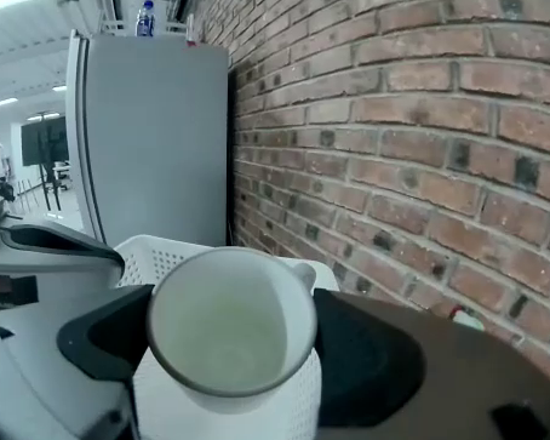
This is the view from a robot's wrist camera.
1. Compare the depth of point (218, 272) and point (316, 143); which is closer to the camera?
It looks like point (218, 272) is nearer.
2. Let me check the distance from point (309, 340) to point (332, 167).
38.5 centimeters or so.
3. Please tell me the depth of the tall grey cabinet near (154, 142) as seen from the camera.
The camera is 47.9 centimeters from the tall grey cabinet near (154, 142).
